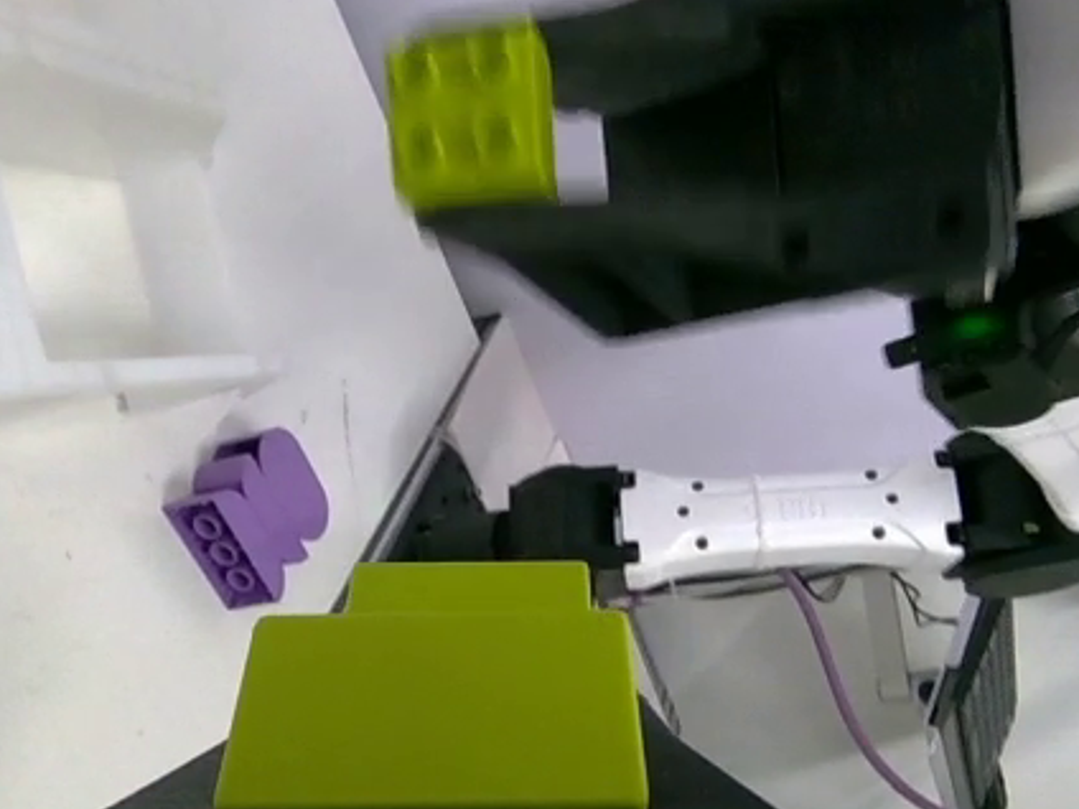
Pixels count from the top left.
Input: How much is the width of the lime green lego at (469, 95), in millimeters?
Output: That'd be about 33 millimeters.
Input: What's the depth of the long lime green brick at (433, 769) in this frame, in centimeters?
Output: It's about 8.0 centimeters away.
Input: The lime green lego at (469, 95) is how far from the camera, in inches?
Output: Close to 7.9 inches.
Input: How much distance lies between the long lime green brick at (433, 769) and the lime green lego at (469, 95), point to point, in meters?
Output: Straight line: 0.163 meters.
